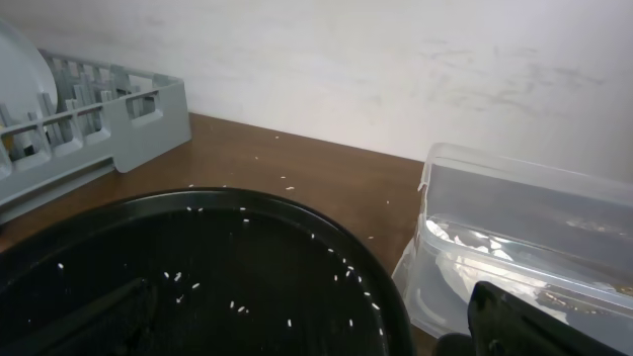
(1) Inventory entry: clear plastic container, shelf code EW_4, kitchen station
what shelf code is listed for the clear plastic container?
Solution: Shelf code EW_4
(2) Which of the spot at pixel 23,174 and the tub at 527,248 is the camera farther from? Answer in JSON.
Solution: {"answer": "tub at 527,248"}
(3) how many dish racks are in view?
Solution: There is one dish rack.
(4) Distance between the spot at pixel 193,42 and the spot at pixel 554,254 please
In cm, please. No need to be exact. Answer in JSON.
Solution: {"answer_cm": 67}
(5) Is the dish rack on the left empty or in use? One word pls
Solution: Use
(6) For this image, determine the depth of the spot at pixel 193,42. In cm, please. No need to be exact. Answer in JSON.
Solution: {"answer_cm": 63}
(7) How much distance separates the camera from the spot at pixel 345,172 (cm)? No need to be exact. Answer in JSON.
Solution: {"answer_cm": 54}
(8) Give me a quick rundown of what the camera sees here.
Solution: A large round black surface with a raised rim fills the foreground, with small white grain-like bits scattered on it. Behind it is a brown tabletop against a white wall, with a grey dish rack on the left and a clear plastic container on the right. Dark gripper fingers show at the bottom edge.
